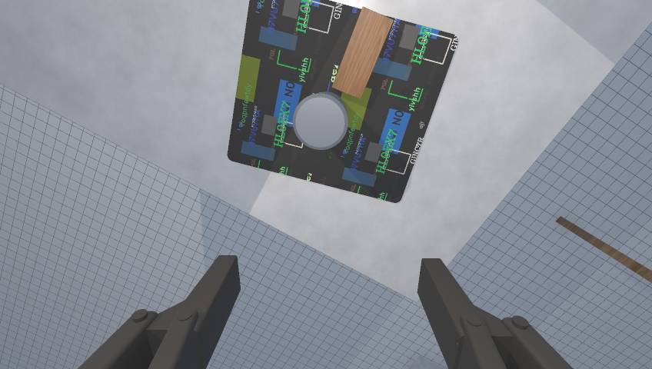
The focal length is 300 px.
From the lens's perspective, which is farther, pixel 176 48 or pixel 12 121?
pixel 12 121

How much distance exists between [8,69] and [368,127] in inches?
22.90

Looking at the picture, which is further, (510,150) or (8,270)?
(8,270)

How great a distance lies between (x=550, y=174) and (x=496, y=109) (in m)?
1.253

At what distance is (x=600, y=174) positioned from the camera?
1.391 meters

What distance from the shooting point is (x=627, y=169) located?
137.6 cm

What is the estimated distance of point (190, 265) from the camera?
1.685m

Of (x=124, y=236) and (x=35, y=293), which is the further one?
(x=35, y=293)

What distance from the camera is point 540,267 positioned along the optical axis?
1561 mm

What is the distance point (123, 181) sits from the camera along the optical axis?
1542mm

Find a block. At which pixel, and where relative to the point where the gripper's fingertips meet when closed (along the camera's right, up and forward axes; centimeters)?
(362,52), offset (4.9, 22.6, 27.2)

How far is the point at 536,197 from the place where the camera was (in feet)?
4.738

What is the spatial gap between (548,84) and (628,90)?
1.309 meters

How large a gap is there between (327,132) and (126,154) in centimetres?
152.9

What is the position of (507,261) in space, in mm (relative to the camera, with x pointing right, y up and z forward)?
(956, -408, 1562)

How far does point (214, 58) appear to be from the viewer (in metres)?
0.450

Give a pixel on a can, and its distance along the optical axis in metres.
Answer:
[321, 121], 0.347 metres

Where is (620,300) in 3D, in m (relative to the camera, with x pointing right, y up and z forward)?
(1.588, -0.629, 1.597)

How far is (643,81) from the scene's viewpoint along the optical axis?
1.258 metres
